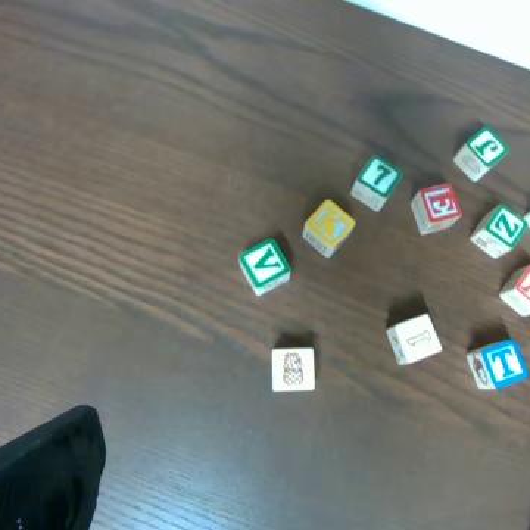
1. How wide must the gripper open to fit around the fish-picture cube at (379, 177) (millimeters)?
Roughly 30mm
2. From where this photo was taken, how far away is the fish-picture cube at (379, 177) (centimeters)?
Roughly 39.4cm
